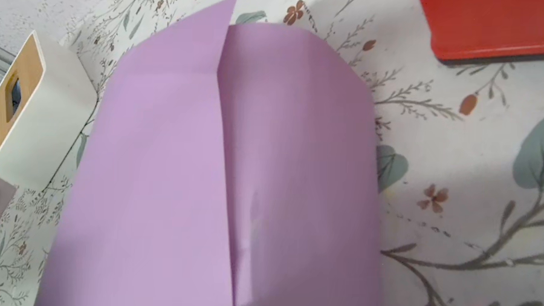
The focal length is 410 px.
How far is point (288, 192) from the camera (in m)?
0.12
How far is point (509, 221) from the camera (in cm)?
13.7
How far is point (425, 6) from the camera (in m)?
0.15
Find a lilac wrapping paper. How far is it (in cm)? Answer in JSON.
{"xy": [219, 231], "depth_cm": 11.2}
